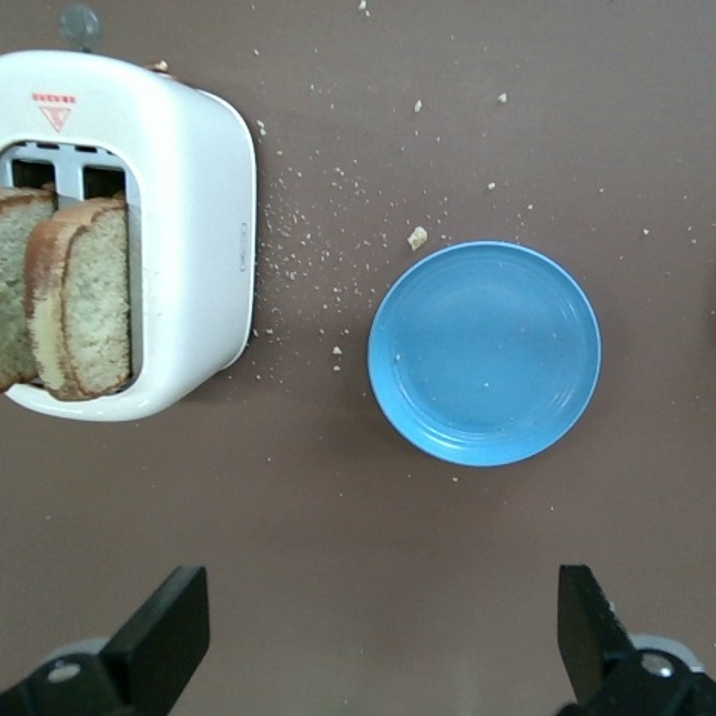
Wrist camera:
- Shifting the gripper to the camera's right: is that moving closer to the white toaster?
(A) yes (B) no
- B
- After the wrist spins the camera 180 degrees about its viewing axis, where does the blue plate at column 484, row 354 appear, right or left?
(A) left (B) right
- A
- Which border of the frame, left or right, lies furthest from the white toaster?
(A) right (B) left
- A
